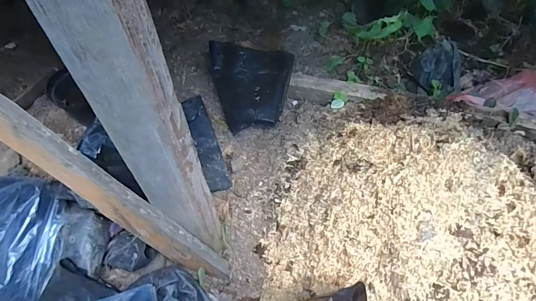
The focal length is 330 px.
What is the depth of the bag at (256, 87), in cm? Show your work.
Edges: (233, 42), (233, 134)
Real size ≈ 23.5 cm
Size in pixels = 134 − 42 = 92 px
Depth = focal length × real size ÷ size in pixels = 330 × 23.5 ÷ 92 = 84.3 cm
